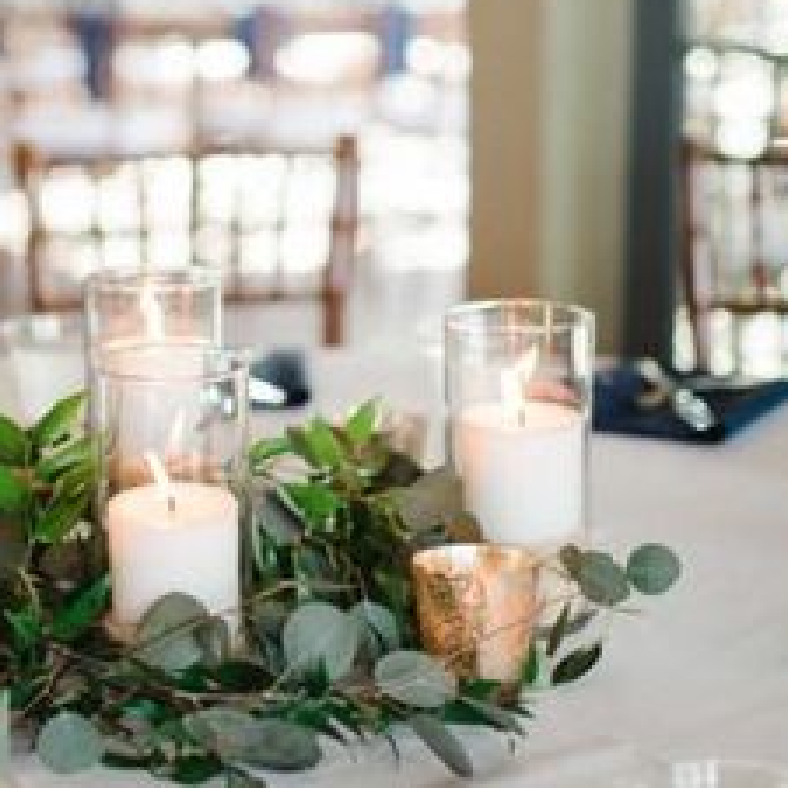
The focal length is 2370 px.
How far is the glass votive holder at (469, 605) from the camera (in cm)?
140.0
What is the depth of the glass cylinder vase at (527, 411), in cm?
159.8
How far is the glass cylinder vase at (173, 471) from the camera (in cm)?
142.5
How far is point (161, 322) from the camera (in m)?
1.726
